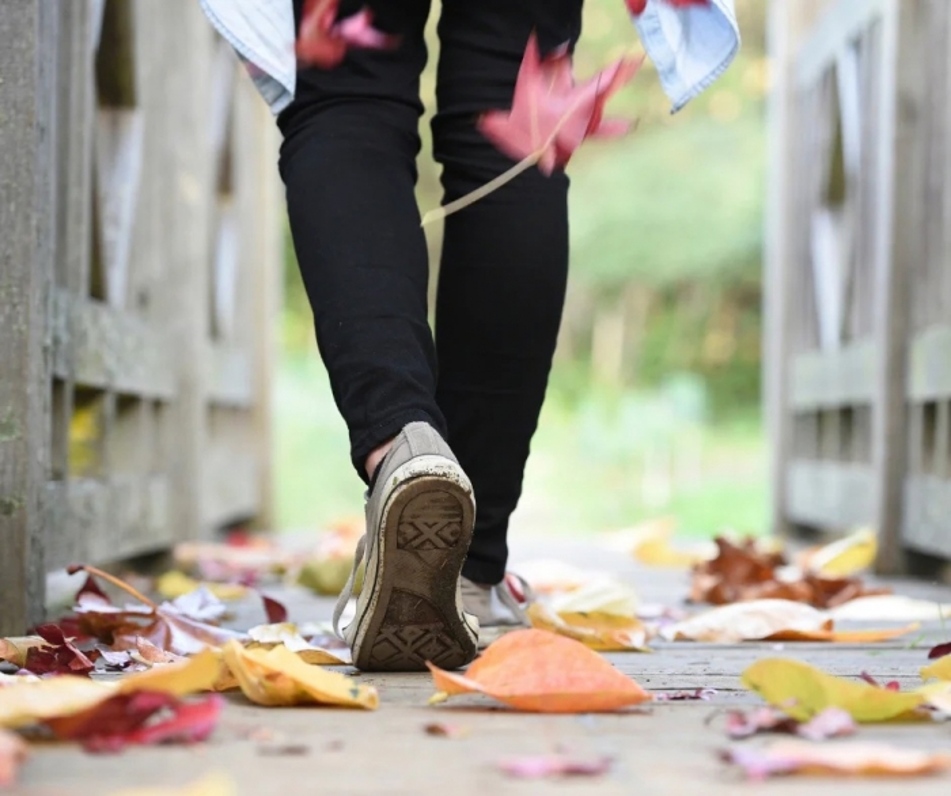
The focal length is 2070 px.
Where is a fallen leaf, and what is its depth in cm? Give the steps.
Pixel: (772, 625)
Edge pixels: (663, 628), (916, 628)
Size in the image = 916 − 663 = 253 px
True size ≈ 23.6 cm
Depth = focal length × true size ÷ size in the image = 2070 × 23.6 ÷ 253 = 193.1 cm
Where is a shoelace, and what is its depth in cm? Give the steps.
Pixel: (349, 586)
Edge pixels: (337, 637), (366, 534)
Size in the image = √((366 − 337)² + (637 − 534)²) = 107 px
True size ≈ 8.7 cm
Depth = focal length × true size ÷ size in the image = 2070 × 8.7 ÷ 107 = 168.3 cm
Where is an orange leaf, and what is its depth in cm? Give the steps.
Pixel: (544, 677)
Edge pixels: (429, 666), (650, 696)
Size in the image = √((650 − 429)² + (696 − 666)²) = 223 px
True size ≈ 15.2 cm
Depth = focal length × true size ÷ size in the image = 2070 × 15.2 ÷ 223 = 141.1 cm
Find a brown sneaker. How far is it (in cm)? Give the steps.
Pixel: (413, 561)
Edge pixels: (402, 670), (424, 423)
Size in the image = √((424 − 402)² + (670 − 423)²) = 248 px
True size ≈ 18.9 cm
Depth = focal length × true size ÷ size in the image = 2070 × 18.9 ÷ 248 = 157.8 cm
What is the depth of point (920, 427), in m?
2.729
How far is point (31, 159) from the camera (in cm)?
177.9
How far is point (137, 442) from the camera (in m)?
2.656
